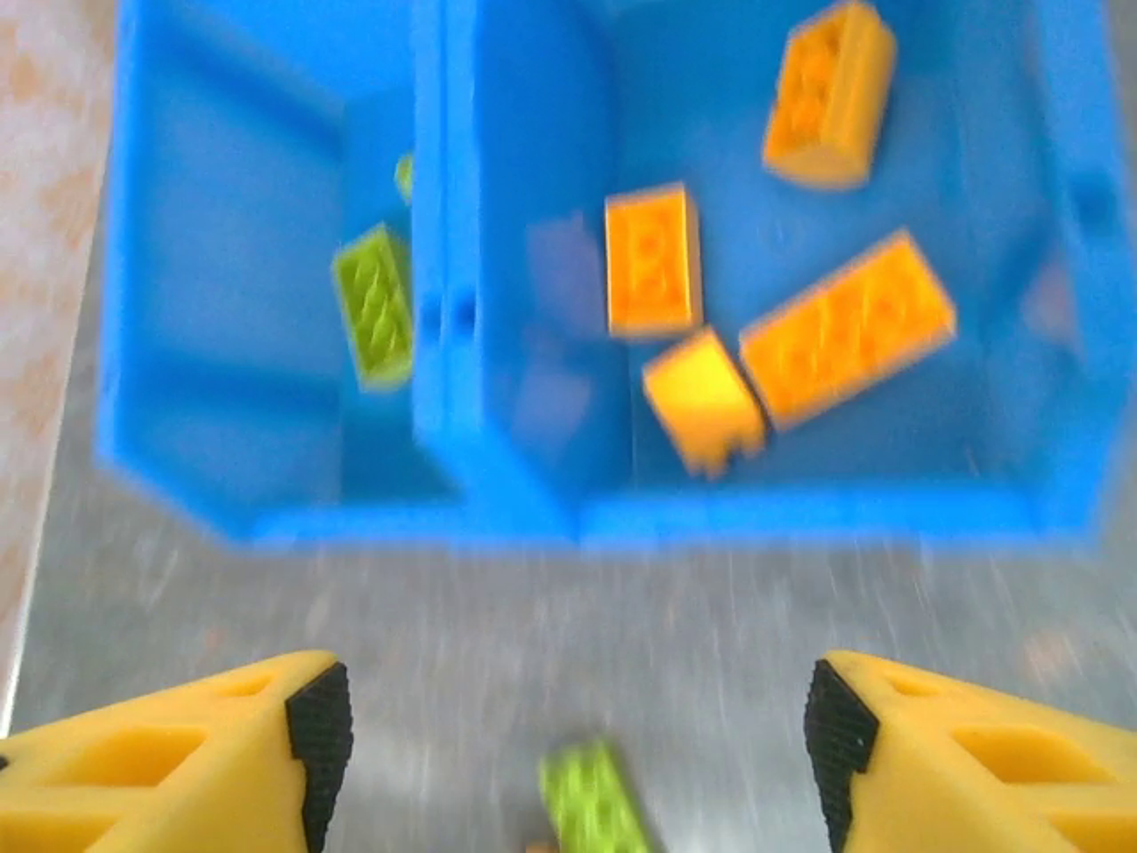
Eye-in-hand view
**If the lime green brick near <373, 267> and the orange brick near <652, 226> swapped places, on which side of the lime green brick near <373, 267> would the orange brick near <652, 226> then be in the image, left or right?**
left

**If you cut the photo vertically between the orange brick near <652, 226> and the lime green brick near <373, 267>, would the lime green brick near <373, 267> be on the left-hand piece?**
yes

